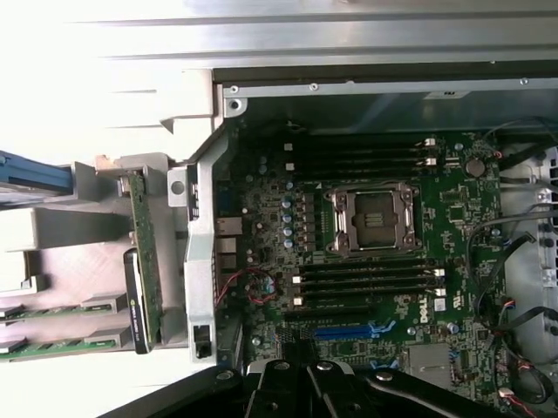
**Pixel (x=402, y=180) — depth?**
~36.4 centimetres.

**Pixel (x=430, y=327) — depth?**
~36.4 centimetres.

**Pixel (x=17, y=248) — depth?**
~22.9 centimetres.

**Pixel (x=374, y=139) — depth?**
~36.4 centimetres.

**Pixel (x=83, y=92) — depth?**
~37.8 centimetres.

